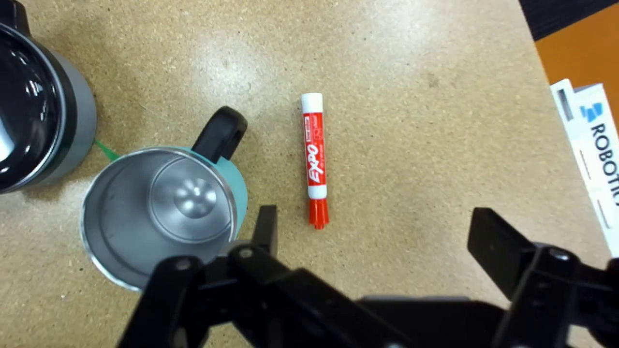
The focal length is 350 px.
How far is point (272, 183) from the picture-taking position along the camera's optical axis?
1.065 feet

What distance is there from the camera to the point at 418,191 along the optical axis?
1.114 ft

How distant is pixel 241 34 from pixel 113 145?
0.148m

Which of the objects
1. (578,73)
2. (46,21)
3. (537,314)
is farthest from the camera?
(578,73)

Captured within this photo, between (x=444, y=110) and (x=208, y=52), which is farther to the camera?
(x=444, y=110)

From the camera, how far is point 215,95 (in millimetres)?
314

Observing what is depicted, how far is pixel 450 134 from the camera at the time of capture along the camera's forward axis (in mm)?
338

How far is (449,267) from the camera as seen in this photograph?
34.9 centimetres

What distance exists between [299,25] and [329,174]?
0.136 m

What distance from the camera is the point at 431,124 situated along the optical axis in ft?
1.101

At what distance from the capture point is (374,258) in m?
0.340

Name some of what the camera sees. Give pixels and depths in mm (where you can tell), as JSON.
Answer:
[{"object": "thermos", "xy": [239, 187]}, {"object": "marker", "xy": [315, 150], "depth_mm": 310}]

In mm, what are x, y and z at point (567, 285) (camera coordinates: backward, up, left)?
(-93, -29, -67)

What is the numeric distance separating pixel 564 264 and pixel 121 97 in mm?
326

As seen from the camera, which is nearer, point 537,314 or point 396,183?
point 537,314

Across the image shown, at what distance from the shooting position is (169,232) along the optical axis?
30.8 cm

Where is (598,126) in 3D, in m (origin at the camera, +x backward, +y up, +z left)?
(-0.646, 0.089, -0.524)

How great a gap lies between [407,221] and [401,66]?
146 millimetres
